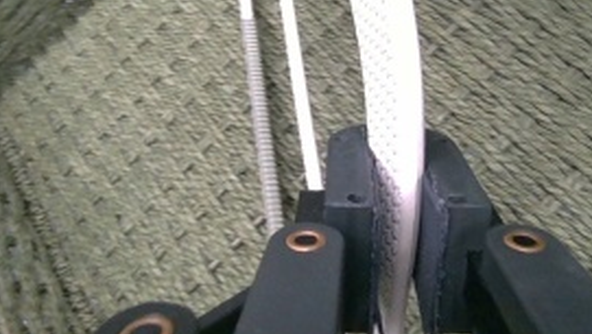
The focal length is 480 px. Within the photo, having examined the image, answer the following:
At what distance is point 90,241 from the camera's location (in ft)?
0.772

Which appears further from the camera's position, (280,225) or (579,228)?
(280,225)

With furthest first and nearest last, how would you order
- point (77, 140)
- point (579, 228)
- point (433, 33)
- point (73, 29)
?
point (73, 29) > point (77, 140) > point (433, 33) > point (579, 228)

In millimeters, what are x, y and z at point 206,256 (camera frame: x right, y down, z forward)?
(-38, 38, 209)

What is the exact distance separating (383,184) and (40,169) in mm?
226

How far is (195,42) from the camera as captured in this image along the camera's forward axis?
0.803ft

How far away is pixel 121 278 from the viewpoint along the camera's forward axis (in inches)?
8.76

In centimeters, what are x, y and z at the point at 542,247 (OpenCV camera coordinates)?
(3.6, 1.2, 6.7)

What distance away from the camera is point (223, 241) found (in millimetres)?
208

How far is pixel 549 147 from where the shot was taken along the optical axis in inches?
6.57

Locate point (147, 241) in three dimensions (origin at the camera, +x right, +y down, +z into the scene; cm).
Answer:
(-6.6, 3.3, 22.3)

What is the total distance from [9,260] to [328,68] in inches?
6.23

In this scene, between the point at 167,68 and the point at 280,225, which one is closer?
the point at 280,225

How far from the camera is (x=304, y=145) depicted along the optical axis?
0.204m

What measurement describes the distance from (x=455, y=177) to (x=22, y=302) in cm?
18.9

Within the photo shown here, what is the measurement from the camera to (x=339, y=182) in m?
0.084

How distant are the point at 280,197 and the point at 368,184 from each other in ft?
0.391

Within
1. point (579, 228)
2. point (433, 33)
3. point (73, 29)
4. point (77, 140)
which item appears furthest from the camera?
point (73, 29)

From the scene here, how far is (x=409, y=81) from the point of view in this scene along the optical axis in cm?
8.6

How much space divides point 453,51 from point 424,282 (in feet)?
0.433

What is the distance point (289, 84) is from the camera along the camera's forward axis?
215mm

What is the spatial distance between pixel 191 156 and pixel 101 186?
5.1 cm

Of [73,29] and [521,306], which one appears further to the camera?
[73,29]
